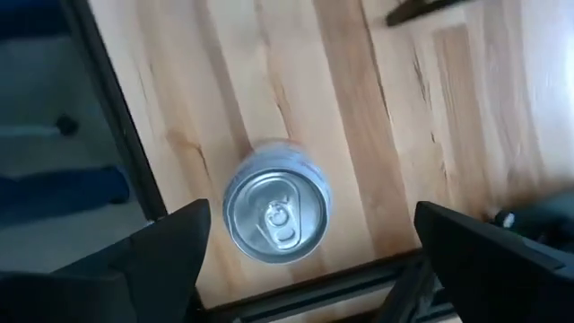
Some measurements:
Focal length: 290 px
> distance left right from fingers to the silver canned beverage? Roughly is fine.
2 centimeters left
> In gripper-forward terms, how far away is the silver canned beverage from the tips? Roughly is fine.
4 centimeters
